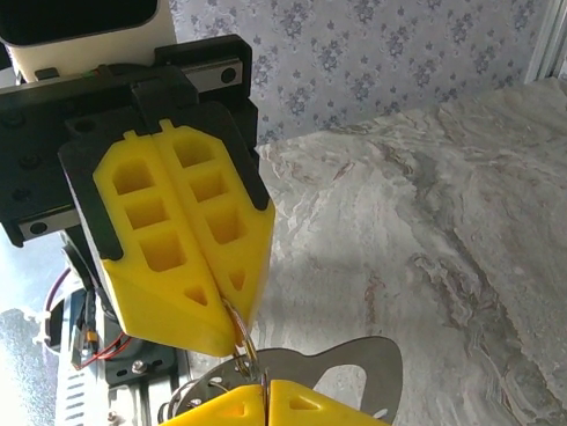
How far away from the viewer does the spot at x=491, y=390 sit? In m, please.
0.396 m.
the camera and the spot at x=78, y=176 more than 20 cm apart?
No.
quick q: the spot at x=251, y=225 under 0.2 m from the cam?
Yes.
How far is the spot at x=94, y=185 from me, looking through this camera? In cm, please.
12.0 cm.
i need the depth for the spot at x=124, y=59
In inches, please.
6.1 in.
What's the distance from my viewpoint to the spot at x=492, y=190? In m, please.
0.599 m.
